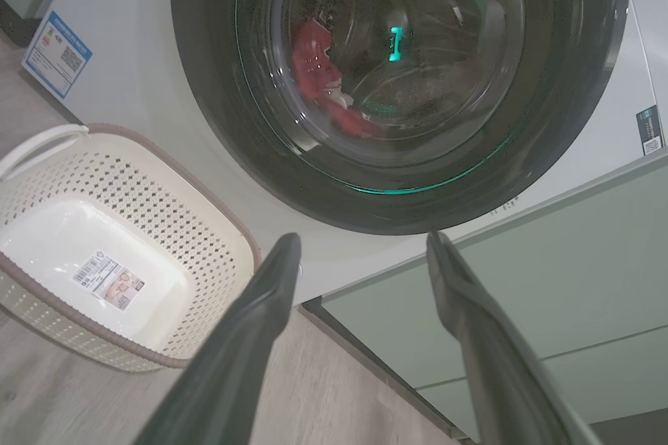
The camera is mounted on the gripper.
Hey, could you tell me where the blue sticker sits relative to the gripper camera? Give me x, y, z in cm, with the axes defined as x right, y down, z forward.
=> (-45.0, -24.5, 43.3)
